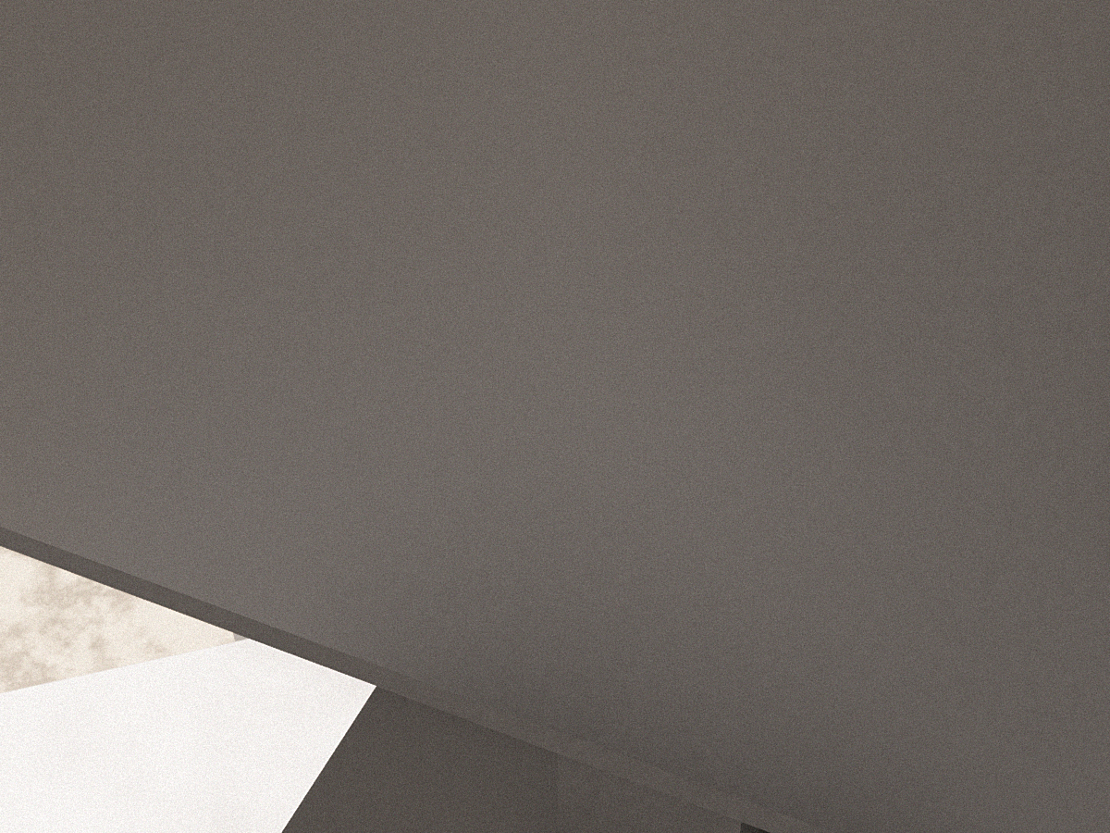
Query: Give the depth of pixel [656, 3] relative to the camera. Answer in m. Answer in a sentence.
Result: It's roughly 0.275 meters from the lens.
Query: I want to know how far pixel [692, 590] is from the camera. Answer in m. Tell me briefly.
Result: Close to 0.371 meters.
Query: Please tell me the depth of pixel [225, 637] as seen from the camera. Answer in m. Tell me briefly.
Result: Close to 1.686 meters.
